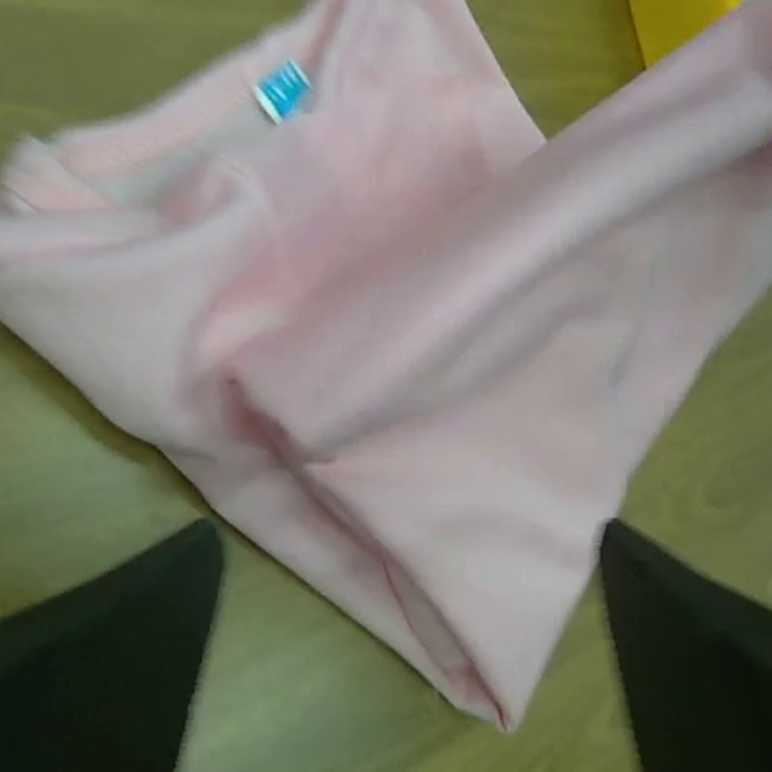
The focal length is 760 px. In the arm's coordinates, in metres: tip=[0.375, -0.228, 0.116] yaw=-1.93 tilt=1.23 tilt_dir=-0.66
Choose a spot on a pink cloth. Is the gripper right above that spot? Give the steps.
Pink cloth: pixel (409, 326)
Where the gripper would land: (202, 566)
Gap right in the image: about 0.037 m
Gap up in the image: about 0.069 m
Image right, in the arm's axes = (cos(yaw), sin(yaw)) = (cos(-1.93), sin(-1.93)) = (-0.352, -0.936)
Image up, in the arm's axes = (-sin(yaw), cos(yaw)) = (0.936, -0.352)
Move = gap right * image right + gap up * image up = 0.037 * (-0.352, -0.936) + 0.069 * (0.936, -0.352) = (0.052, -0.059) m
New position = tip + move = (0.375, -0.228) + (0.052, -0.059) = (0.427, -0.287) m
Length of the move = sqrt(0.052^2 + (-0.059)^2) = 0.079 m
Lined up (within 0.02 m)? 0.079 >= 0.02, so no
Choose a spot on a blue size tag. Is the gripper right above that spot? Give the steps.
Blue size tag: pixel (282, 93)
Where the gripper would land: (202, 566)
Gap right in the image: about 0.011 m
Gap up in the image: about 0.163 m
Image right, in the arm's axes = (cos(yaw), sin(yaw)) = (cos(-1.93), sin(-1.93)) = (-0.352, -0.936)
Image up, in the arm's axes = (-sin(yaw), cos(yaw)) = (0.936, -0.352)
Move = gap right * image right + gap up * image up = 0.011 * (-0.352, -0.936) + 0.163 * (0.936, -0.352) = (0.149, -0.068) m
New position = tip + move = (0.375, -0.228) + (0.149, -0.068) = (0.524, -0.296) m
Length of the move = sqrt(0.149^2 + (-0.068)^2) = 0.164 m
Lined up (within 0.02 m)? 0.164 >= 0.02, so no
